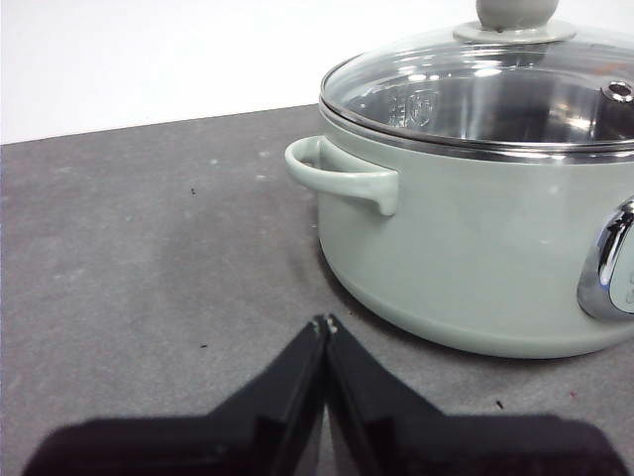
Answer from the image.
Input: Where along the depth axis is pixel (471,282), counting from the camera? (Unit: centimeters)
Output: approx. 22.9 cm
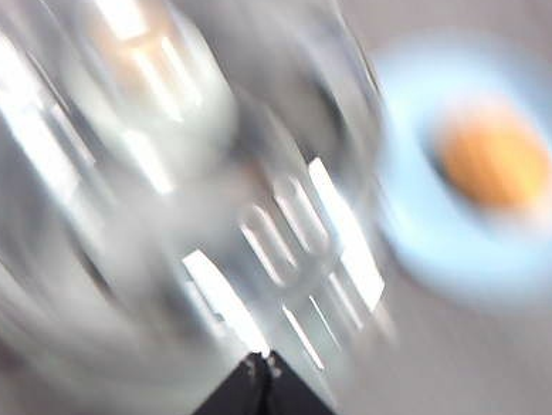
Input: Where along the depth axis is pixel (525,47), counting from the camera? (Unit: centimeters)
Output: approx. 57.2 cm
